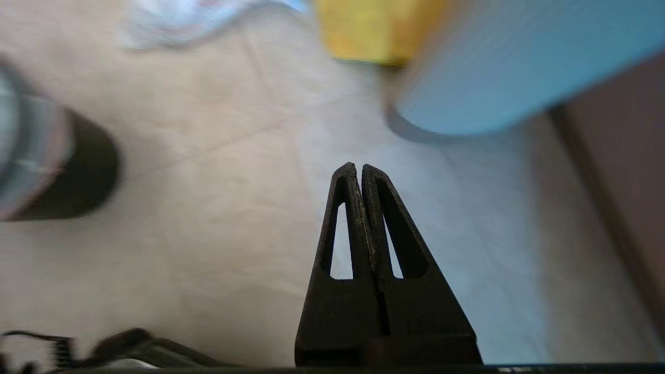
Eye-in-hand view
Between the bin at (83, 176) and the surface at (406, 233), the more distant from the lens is the bin at (83, 176).
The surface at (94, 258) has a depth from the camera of 64.3 cm.
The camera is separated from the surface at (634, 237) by 65.8 cm.
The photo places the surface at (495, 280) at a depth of 68.1 cm.
